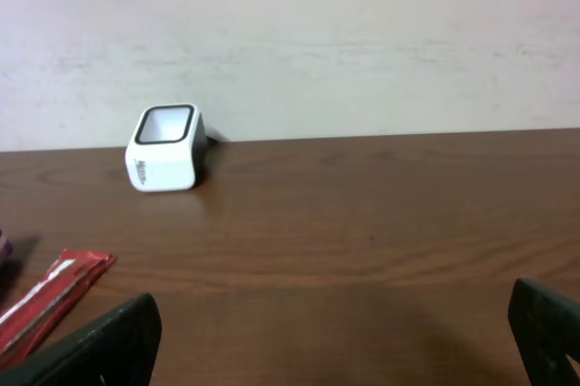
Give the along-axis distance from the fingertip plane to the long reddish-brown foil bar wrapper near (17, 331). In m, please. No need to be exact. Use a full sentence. For the fingertips to be even with the long reddish-brown foil bar wrapper near (17, 331), the arm must advance 0.12m.
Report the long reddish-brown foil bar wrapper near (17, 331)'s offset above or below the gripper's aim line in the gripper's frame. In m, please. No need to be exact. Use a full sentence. The end-effector-frame vertical offset from the gripper line to the long reddish-brown foil bar wrapper near (17, 331) comes out to 0.14m down.
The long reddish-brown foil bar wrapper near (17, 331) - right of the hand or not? no
